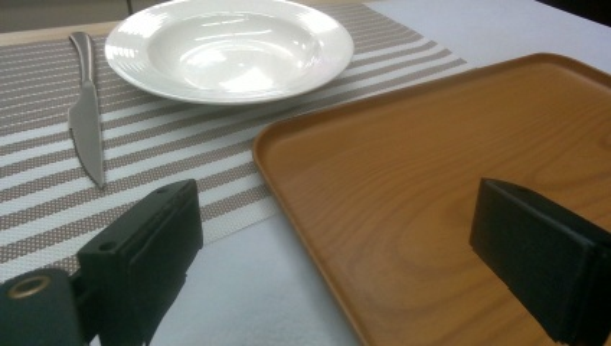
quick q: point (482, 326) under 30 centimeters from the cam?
yep

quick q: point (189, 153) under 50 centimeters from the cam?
yep

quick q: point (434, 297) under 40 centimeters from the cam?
yep

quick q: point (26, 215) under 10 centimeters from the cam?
nope

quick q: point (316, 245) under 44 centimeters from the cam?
yep

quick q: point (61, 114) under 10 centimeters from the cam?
nope

